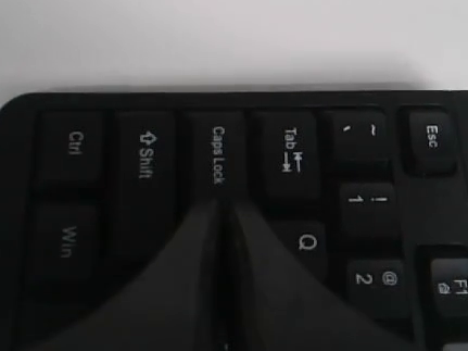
Input: Am I to the right of the key at (288,146), meaning I should slide left? Return JSON.
Output: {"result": false}
Input: Is the keyboard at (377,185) within a radius of 1 inch around the gripper fingertips? Return JSON.
Output: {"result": false}
Input: how far forward must the claw go to be level with the key at (288,146)
Give it in inches. Return JSON.
Output: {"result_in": 1}
